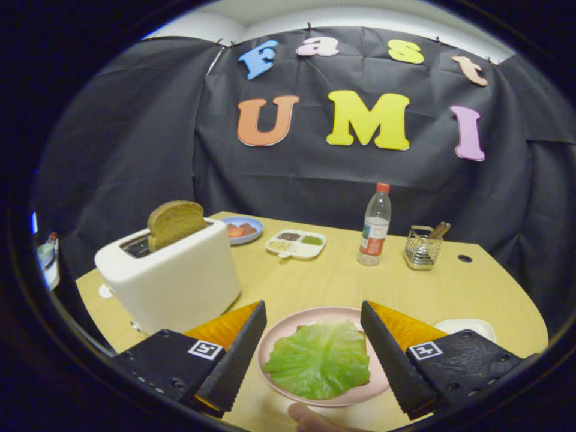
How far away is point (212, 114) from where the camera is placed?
0.845 metres

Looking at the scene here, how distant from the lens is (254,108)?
2.636 ft

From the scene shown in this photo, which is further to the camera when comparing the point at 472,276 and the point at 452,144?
the point at 452,144

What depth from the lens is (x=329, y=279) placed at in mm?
396

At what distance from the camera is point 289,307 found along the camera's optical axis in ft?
1.020

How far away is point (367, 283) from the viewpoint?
373 millimetres

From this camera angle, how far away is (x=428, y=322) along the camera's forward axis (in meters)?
0.221

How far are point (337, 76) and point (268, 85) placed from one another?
0.345 metres

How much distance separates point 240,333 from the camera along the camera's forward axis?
0.297 ft

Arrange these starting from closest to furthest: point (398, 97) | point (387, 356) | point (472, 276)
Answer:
point (387, 356) < point (472, 276) < point (398, 97)

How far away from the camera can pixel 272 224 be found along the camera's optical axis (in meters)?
0.752

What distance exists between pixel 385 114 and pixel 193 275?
34.78 inches

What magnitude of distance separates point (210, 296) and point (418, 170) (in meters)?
0.833

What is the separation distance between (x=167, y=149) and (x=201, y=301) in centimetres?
91.7

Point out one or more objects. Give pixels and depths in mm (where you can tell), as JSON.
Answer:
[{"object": "table", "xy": [341, 282], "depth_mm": 385}, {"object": "leafy greens", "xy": [319, 359]}, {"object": "small white tray", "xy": [465, 327]}, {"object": "pink plate", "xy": [286, 330], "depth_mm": 243}, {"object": "toaster", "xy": [172, 279], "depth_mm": 191}]

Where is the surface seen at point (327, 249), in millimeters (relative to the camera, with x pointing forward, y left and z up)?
(552, -115, -112)

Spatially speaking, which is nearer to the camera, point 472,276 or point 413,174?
point 472,276

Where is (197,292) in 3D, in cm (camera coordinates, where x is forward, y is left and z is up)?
(23.1, 13.3, -12.0)
